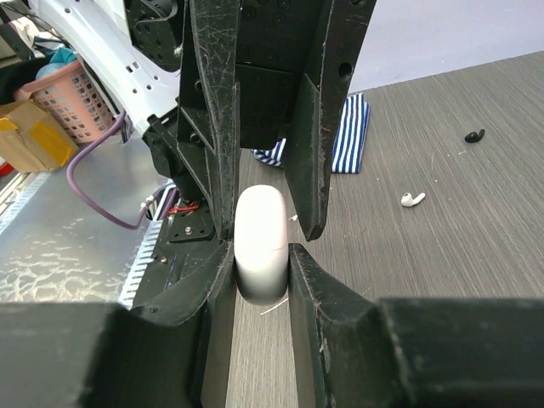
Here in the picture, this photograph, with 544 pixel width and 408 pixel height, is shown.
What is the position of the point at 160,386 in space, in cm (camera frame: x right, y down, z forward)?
(-1.7, 2.9, 5.3)

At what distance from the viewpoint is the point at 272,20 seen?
0.160m

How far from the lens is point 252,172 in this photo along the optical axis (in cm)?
55.1

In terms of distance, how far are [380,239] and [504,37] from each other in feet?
1.716

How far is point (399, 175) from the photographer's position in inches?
17.86

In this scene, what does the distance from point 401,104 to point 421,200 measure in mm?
240

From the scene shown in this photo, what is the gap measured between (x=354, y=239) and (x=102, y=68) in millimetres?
365

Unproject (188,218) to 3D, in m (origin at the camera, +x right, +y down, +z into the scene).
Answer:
(-0.117, 0.016, 0.492)

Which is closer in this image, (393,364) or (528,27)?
(393,364)

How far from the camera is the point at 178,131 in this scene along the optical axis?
18.5cm

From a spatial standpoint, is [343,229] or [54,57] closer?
[343,229]

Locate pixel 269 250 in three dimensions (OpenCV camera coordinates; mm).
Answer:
(1, 15, 117)

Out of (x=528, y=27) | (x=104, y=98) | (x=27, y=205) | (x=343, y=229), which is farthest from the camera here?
(x=104, y=98)

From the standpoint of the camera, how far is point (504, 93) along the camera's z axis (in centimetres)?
52.0

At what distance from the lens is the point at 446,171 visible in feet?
1.427

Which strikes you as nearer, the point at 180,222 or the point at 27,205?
the point at 180,222

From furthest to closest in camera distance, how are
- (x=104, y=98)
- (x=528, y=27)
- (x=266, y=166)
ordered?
(x=104, y=98) > (x=528, y=27) > (x=266, y=166)

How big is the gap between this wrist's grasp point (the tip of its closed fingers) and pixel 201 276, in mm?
53

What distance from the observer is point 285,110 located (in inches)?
7.57

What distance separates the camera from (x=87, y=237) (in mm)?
541

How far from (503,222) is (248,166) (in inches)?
14.41

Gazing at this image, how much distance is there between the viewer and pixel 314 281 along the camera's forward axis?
95 millimetres

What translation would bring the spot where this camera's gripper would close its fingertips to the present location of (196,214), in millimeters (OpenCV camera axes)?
(-102, -8, 346)

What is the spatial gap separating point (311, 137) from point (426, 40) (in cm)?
61.9

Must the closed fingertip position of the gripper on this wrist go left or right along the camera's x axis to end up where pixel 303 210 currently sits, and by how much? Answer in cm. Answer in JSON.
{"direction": "right", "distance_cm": 2.0}

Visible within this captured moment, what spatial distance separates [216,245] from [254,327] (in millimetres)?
139

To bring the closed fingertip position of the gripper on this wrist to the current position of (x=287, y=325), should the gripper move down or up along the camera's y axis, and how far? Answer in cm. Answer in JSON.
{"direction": "down", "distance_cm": 10.3}
